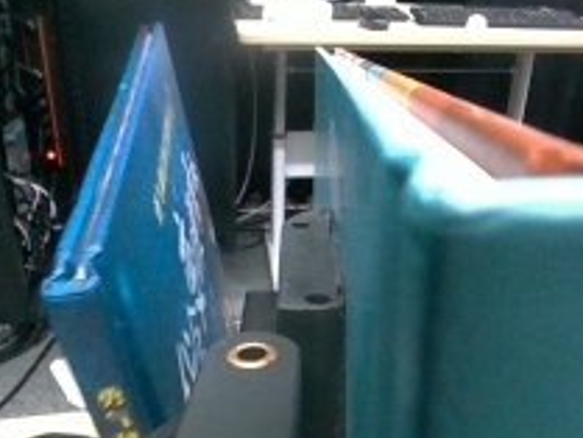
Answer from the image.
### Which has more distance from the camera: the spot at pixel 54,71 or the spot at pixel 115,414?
The spot at pixel 54,71.

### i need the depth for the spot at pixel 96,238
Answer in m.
0.10m.

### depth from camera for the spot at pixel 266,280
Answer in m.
1.81m.

